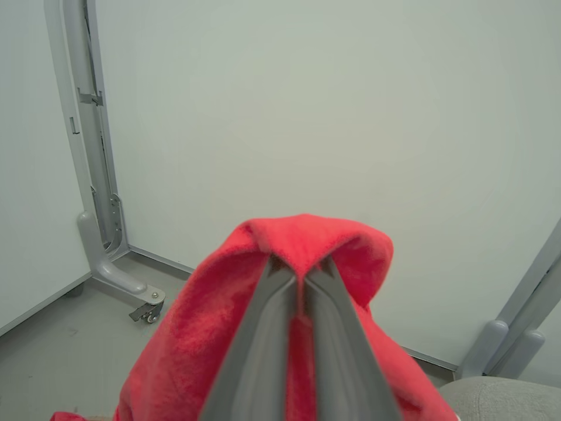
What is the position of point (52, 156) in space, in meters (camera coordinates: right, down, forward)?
(-0.463, -0.109, 0.583)

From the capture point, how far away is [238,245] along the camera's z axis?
0.109 metres

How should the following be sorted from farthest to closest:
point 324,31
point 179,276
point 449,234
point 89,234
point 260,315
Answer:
point 179,276 > point 89,234 > point 449,234 > point 324,31 > point 260,315

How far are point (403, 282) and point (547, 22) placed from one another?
0.490 m

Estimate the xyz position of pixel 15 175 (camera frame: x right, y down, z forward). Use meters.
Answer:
(-0.492, -0.066, 0.527)

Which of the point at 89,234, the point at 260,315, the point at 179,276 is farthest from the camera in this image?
the point at 179,276

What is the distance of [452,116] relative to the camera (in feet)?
1.491

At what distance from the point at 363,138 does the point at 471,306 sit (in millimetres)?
407

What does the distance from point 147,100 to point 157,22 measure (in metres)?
0.161

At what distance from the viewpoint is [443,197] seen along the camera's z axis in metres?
0.508

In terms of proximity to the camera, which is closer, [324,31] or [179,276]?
[324,31]

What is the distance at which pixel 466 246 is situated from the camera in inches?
20.69

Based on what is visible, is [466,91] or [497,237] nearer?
[466,91]

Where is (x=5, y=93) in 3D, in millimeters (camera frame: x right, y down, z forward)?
(-468, -199, 476)

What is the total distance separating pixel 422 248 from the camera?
1.827ft

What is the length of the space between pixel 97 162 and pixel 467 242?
858 mm

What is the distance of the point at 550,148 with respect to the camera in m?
0.423

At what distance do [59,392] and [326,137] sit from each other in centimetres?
73.6

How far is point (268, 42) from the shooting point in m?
0.507

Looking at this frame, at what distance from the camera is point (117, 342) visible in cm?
68.1

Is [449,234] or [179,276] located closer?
[449,234]

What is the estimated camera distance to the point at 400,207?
54.2cm

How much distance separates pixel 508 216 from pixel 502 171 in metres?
0.083
